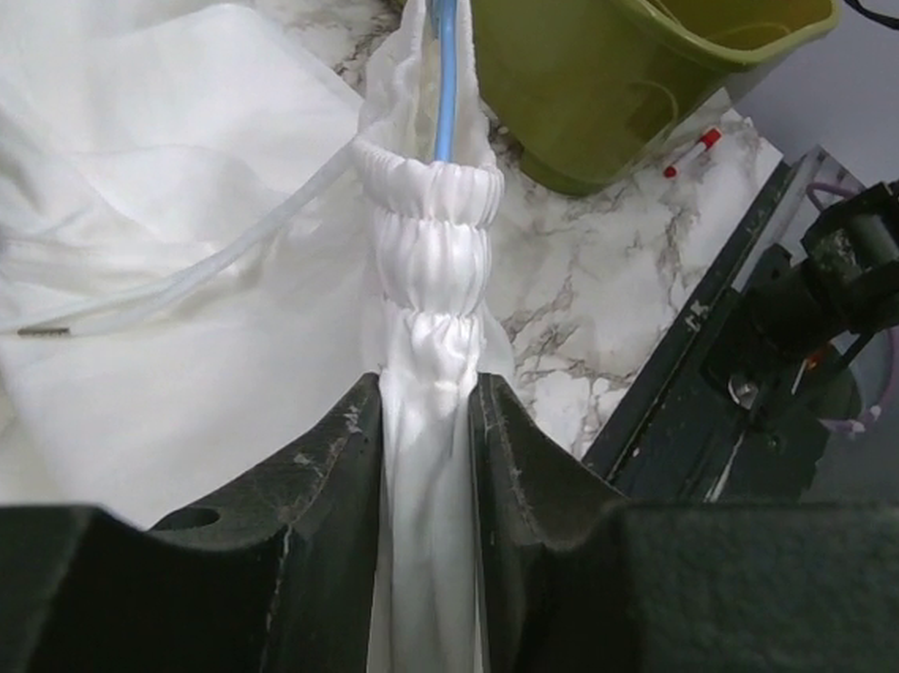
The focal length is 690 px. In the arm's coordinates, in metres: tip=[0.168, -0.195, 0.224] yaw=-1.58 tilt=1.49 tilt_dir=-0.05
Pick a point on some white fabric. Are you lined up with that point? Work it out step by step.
White fabric: at (433, 198)
Going straight down, the gripper lands at: (432, 388)
Offset right in the image ≈ -0.012 m
Offset up in the image ≈ 0.026 m
Image right, in the arm's axes = (cos(yaw), sin(yaw)) = (cos(-1.58), sin(-1.58)) = (-0.009, -1.000)
Image up, in the arm's axes = (-sin(yaw), cos(yaw)) = (1.000, -0.009)
Move = offset right × image right + offset up × image up = -0.012 × (-0.009, -1.000) + 0.026 × (1.000, -0.009) = (0.026, 0.012) m
Target = tip + move = (0.168, -0.195) + (0.026, 0.012) = (0.194, -0.183) m
Length of the move = √(0.026² + 0.012²) = 0.029 m
Lined up (within 0.02 m)? 0.029 ≥ 0.02, so no
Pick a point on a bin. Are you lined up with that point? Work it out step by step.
Bin: at (605, 57)
Going straight down, the gripper lands at: (432, 388)
Offset right in the image ≈ 0.142 m
Offset up in the image ≈ 0.298 m
Image right, in the arm's axes = (cos(yaw), sin(yaw)) = (cos(-1.58), sin(-1.58)) = (-0.009, -1.000)
Image up, in the arm's axes = (-sin(yaw), cos(yaw)) = (1.000, -0.009)
Move = offset right × image right + offset up × image up = 0.142 × (-0.009, -1.000) + 0.298 × (1.000, -0.009) = (0.297, -0.145) m
Target = tip + move = (0.168, -0.195) + (0.297, -0.145) = (0.465, -0.340) m
Length of the move = √(0.297² + (-0.145)²) = 0.331 m
Lined up (within 0.02 m)? 0.331 ≥ 0.02, so no
